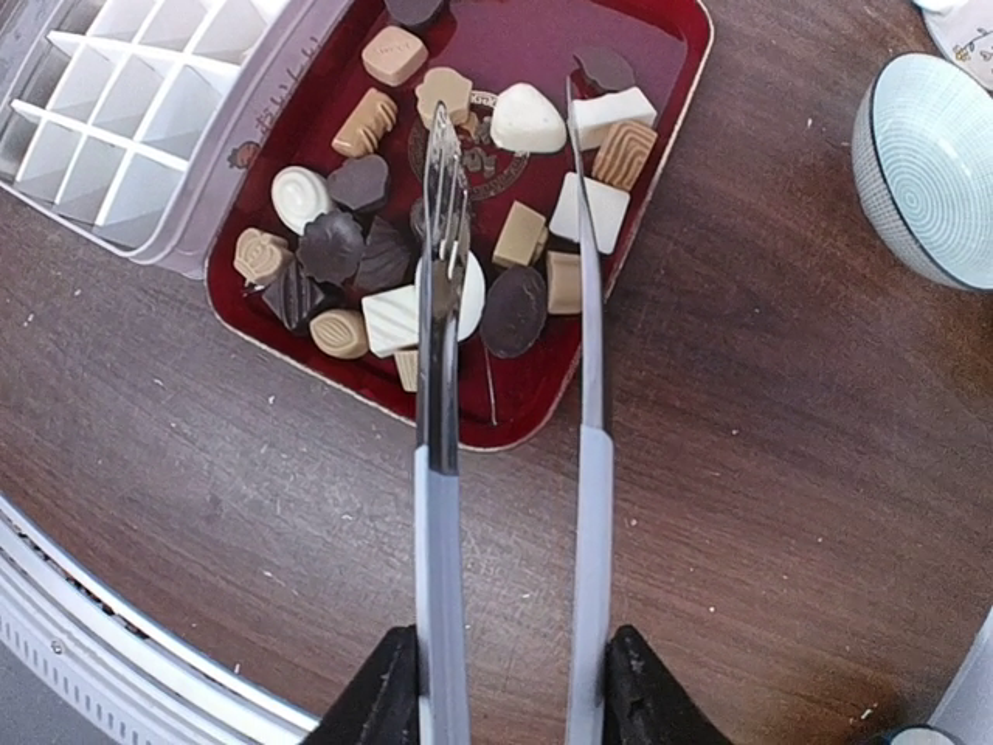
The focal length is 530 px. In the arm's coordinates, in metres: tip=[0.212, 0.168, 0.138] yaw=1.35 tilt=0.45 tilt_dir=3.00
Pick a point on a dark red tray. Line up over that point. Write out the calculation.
Dark red tray: at (501, 42)
Going straight down, the gripper lands at: (523, 506)
Gap right in the image ≈ -0.003 m
Gap up in the image ≈ 0.216 m
Image right, in the arm's axes = (cos(yaw), sin(yaw)) = (cos(1.35), sin(1.35)) = (0.219, 0.976)
Image up, in the arm's axes = (-sin(yaw), cos(yaw)) = (-0.976, 0.219)
Move = gap right × image right + gap up × image up = -0.003 × (0.219, 0.976) + 0.216 × (-0.976, 0.219) = (-0.211, 0.044) m
Goal = tip + move = (0.212, 0.168) + (-0.211, 0.044) = (0.001, 0.212) m
Length of the move = √((-0.211)² + 0.044²) = 0.216 m
Lined up to begin with (within 0.02 m)? 0.216 ≥ 0.02, so no
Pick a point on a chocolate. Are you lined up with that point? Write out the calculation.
Chocolate: at (515, 314)
Going straight down, the gripper lands at: (523, 506)
Gap right in the image ≈ 0.000 m
Gap up in the image ≈ 0.080 m
Image right, in the arm's axes = (cos(yaw), sin(yaw)) = (cos(1.35), sin(1.35)) = (0.219, 0.976)
Image up, in the arm's axes = (-sin(yaw), cos(yaw)) = (-0.976, 0.219)
Move = gap right × image right + gap up × image up = 0.000 × (0.219, 0.976) + 0.080 × (-0.976, 0.219) = (-0.078, 0.018) m
Goal = tip + move = (0.212, 0.168) + (-0.078, 0.018) = (0.134, 0.186) m
Length of the move = √((-0.078)² + 0.018²) = 0.080 m
Lined up (within 0.02 m)? 0.080 ≥ 0.02, so no
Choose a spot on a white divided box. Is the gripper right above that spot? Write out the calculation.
White divided box: at (129, 84)
Going straight down, the gripper lands at: (523, 506)
Gap right in the image ≈ -0.184 m
Gap up in the image ≈ 0.200 m
Image right, in the arm's axes = (cos(yaw), sin(yaw)) = (cos(1.35), sin(1.35)) = (0.219, 0.976)
Image up, in the arm's axes = (-sin(yaw), cos(yaw)) = (-0.976, 0.219)
Move = gap right × image right + gap up × image up = -0.184 × (0.219, 0.976) + 0.200 × (-0.976, 0.219) = (-0.235, -0.136) m
Goal = tip + move = (0.212, 0.168) + (-0.235, -0.136) = (-0.023, 0.032) m
Length of the move = √((-0.235)² + (-0.136)²) = 0.272 m
Lined up (within 0.02 m)? 0.272 ≥ 0.02, so no
